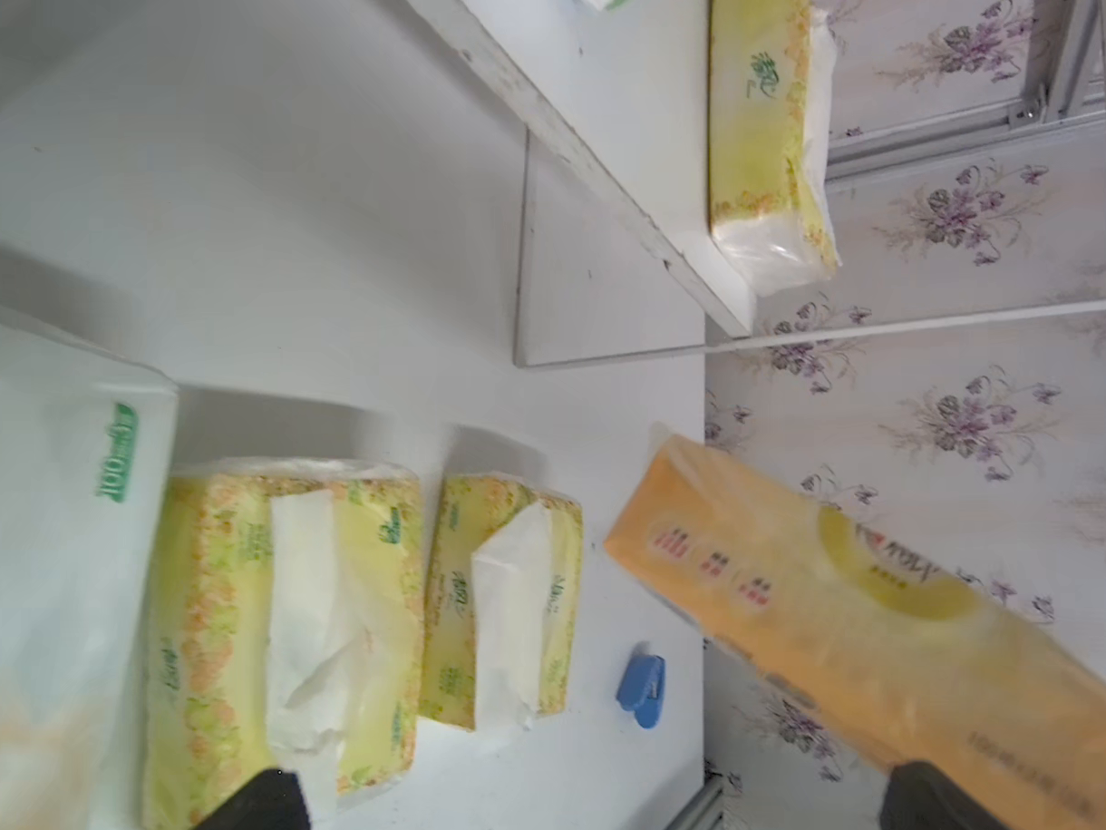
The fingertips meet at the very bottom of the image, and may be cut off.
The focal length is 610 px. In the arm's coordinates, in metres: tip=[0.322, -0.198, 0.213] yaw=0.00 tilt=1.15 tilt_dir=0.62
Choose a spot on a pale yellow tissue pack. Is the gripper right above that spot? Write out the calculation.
Pale yellow tissue pack: pixel (928, 676)
Where the gripper would land: (103, 668)
Gap right in the picture: about 0.064 m
Gap up in the picture: about 0.007 m
Picture right, in the arm's axes = (cos(yaw), sin(yaw)) = (cos(0.00), sin(0.00)) = (1.000, 0.000)
Picture up, in the arm's axes = (-sin(yaw), cos(yaw)) = (0.000, 1.000)
Move = gap right * picture right + gap up * picture up = 0.064 * (1.000, 0.000) + 0.007 * (0.000, 1.000) = (0.064, 0.007) m
Target = tip + move = (0.322, -0.198) + (0.064, 0.007) = (0.386, -0.191) m
Length of the move = sqrt(0.064^2 + 0.007^2) = 0.064 m
Lined up (within 0.02 m)? 0.064 >= 0.02, so no
